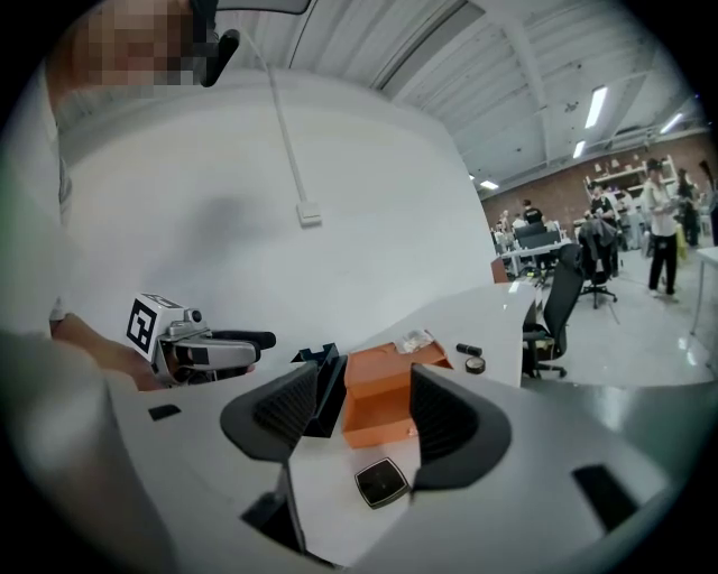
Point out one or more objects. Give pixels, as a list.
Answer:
- compact (383, 482)

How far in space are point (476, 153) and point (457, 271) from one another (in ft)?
9.370

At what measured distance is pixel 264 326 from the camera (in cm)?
53.1

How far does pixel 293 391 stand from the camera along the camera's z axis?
0.069 m

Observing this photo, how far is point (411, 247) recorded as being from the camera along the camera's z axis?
903 millimetres

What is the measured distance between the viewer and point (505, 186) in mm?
3255

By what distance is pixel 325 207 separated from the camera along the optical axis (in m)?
0.683

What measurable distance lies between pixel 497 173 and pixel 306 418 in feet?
17.205

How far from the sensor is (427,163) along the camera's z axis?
1122 millimetres

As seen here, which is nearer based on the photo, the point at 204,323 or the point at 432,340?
the point at 204,323

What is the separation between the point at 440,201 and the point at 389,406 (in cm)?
129.8

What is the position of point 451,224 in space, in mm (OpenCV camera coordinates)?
(695, -441, 1150)

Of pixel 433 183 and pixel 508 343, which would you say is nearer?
pixel 508 343

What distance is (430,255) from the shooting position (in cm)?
97.9

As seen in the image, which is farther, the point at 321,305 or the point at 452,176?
the point at 452,176

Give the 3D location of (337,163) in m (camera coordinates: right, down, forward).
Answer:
(-0.108, -0.590, 0.729)

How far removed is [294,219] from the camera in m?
0.616

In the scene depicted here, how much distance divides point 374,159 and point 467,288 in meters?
1.104
